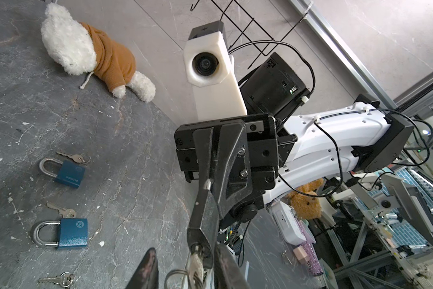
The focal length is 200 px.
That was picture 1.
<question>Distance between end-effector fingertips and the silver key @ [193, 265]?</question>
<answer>13mm.</answer>
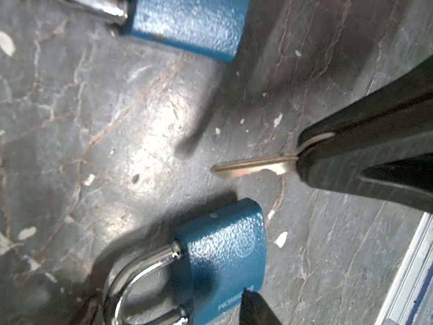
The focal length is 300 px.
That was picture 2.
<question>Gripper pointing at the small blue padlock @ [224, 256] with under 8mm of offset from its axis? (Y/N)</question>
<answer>N.</answer>
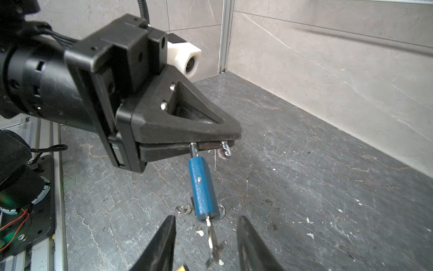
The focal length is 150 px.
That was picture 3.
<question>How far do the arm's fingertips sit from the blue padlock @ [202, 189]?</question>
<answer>23mm.</answer>
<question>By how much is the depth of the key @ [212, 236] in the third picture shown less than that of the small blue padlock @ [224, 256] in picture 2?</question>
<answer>24mm.</answer>
